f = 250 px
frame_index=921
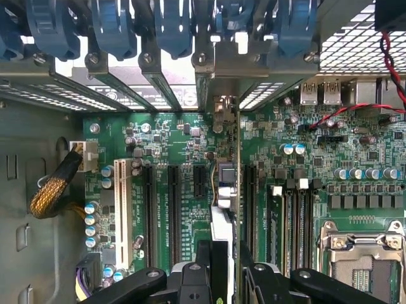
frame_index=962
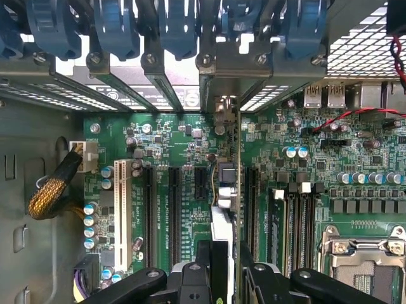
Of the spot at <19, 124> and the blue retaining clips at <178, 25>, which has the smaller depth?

blue retaining clips at <178, 25>

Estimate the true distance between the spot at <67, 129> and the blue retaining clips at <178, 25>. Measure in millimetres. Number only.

150

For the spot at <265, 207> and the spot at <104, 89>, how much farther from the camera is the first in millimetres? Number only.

76

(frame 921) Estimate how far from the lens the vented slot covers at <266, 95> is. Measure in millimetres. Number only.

139

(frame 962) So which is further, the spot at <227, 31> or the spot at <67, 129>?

spot at <67, 129>

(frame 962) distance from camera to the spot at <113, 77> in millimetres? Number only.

99

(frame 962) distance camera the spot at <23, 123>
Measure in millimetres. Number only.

145

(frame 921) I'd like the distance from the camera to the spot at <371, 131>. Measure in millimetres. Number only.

204

